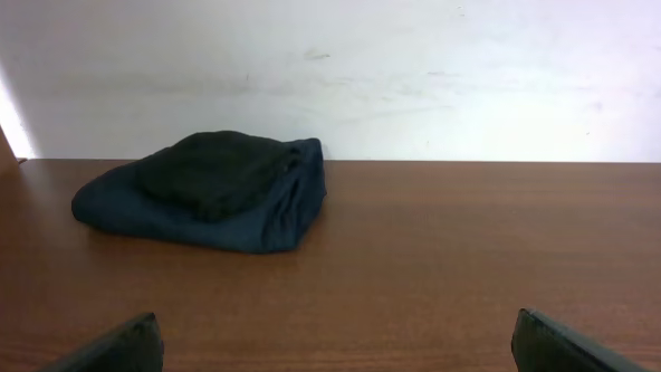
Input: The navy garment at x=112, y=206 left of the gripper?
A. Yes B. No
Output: A.
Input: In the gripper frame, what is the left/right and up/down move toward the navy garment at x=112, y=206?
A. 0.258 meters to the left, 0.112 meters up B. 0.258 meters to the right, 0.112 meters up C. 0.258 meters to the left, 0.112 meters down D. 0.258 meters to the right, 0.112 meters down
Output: C.
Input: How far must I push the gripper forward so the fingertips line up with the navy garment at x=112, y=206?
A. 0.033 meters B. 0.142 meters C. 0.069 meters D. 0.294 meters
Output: D.
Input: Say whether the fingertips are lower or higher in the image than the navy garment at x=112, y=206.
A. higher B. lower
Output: B.
